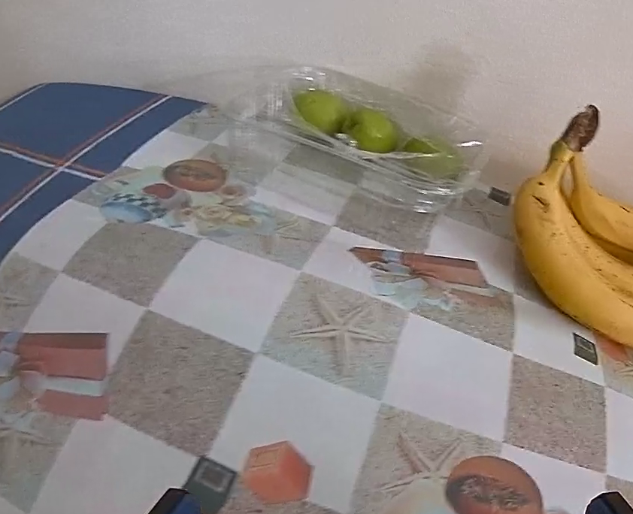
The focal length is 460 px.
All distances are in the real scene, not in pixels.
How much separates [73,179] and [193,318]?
0.190 metres

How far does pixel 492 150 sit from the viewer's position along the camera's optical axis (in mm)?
390

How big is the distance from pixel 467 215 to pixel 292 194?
0.141 m

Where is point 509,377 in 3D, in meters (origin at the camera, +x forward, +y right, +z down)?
(0.239, 0.109, 0.066)

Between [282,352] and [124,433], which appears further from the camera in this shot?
[282,352]

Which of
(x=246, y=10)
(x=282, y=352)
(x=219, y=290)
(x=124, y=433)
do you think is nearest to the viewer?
(x=124, y=433)

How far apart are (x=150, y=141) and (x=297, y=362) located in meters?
0.259

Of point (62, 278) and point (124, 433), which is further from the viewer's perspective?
point (62, 278)

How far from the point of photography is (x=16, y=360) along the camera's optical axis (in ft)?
0.687

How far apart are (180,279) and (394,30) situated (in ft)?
0.896

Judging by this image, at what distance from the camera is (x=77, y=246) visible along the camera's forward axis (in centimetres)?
26.8

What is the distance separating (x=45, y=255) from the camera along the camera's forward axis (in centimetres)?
26.0

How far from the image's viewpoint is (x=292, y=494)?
0.180m

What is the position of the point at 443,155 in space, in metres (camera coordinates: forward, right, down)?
(0.328, 0.090, -0.078)

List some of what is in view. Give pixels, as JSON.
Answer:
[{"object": "clear tray", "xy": [360, 144]}]

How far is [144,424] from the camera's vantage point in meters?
0.195

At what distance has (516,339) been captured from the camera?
0.261m

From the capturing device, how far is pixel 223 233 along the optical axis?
296 mm
